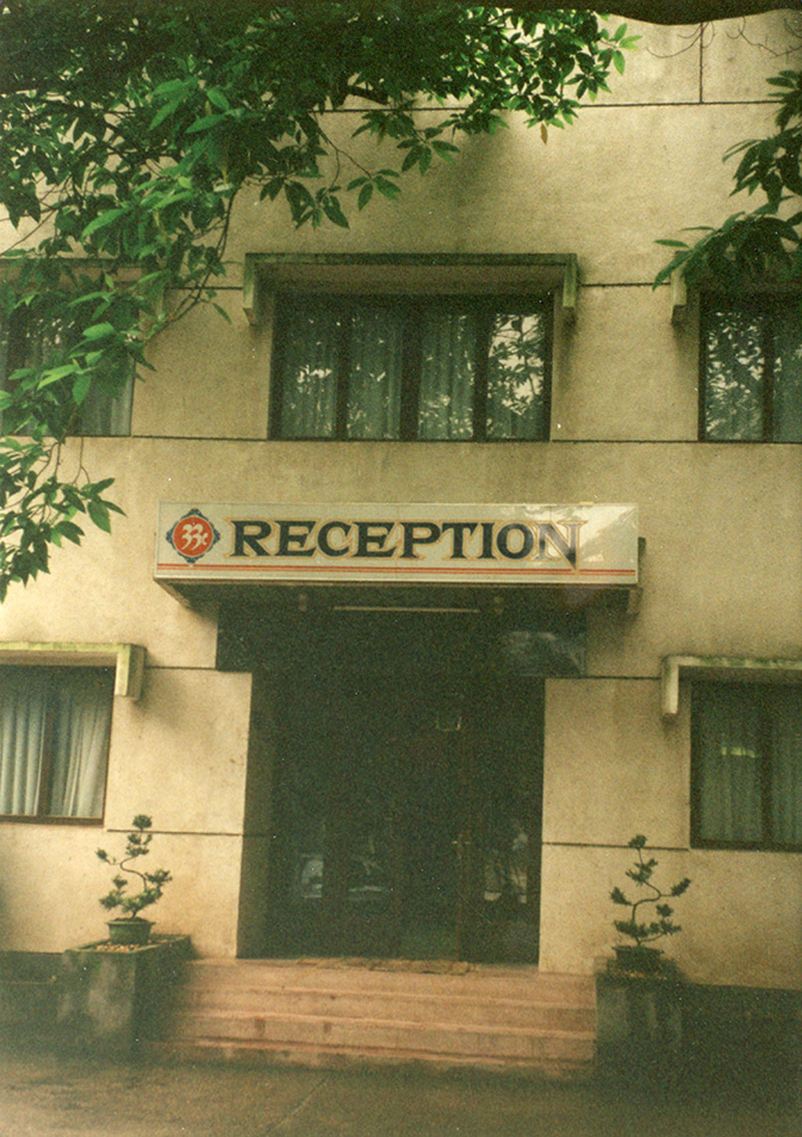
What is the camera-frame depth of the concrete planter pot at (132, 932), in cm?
898.4
